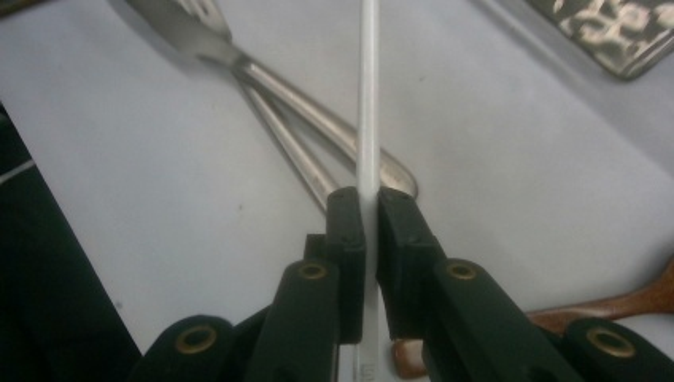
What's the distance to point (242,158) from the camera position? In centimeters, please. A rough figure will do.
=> It's roughly 17 centimeters from the lens.
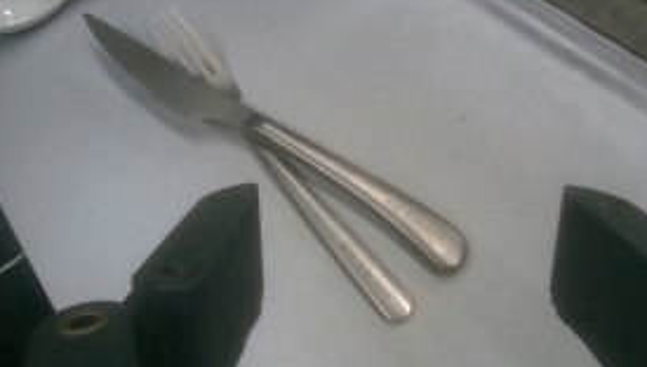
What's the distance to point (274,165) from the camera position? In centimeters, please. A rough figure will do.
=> It's roughly 23 centimeters from the lens.
